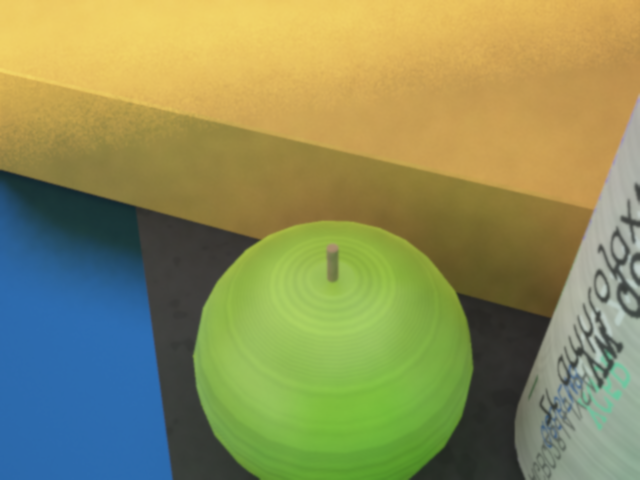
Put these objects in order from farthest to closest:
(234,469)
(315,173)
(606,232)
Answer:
(315,173) > (234,469) > (606,232)

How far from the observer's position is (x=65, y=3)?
0.261 metres

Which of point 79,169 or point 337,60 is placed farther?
point 79,169

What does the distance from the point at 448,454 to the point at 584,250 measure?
8.2cm

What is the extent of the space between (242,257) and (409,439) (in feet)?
0.192

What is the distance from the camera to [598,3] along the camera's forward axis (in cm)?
25.6

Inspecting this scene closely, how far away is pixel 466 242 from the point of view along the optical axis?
21.7cm

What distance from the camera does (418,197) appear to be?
0.691 ft

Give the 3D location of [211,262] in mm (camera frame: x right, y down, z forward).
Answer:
(-37, 8, 247)

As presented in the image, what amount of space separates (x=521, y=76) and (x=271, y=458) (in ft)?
0.467

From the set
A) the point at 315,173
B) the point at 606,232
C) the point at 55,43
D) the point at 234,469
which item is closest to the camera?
the point at 606,232

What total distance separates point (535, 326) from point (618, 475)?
3.15 inches

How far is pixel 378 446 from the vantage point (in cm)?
15.4

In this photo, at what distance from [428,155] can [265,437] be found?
0.304 feet

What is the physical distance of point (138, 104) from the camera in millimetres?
224

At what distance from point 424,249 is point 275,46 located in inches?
3.30

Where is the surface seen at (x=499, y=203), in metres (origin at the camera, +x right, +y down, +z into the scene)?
(0.050, -0.010, 0.201)

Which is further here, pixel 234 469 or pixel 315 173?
pixel 315 173

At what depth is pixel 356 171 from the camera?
212mm

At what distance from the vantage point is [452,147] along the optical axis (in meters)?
0.207

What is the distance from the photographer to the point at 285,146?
0.704 feet

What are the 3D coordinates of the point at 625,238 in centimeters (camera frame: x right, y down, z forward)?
(5.2, 0.0, 12.3)

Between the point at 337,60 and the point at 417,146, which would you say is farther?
the point at 337,60
